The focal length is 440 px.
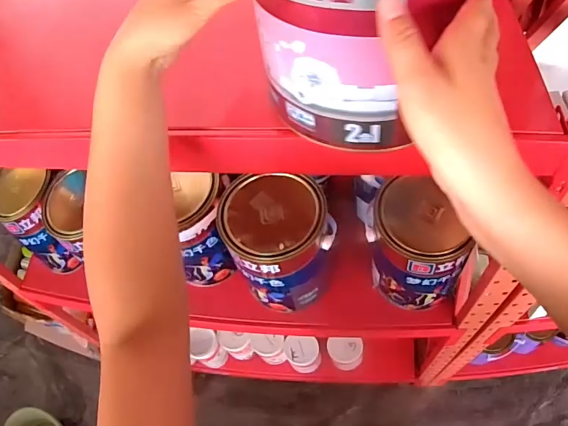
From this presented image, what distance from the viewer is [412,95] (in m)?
0.201

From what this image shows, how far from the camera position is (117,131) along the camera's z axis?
11.83 inches

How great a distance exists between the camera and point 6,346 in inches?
68.48

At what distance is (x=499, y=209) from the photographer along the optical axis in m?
0.203

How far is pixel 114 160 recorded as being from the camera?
302mm

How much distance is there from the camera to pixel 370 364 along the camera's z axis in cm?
139.4

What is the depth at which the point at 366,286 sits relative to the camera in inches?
33.83

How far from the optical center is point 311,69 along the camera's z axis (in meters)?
0.285

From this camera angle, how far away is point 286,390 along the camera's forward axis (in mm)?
1465
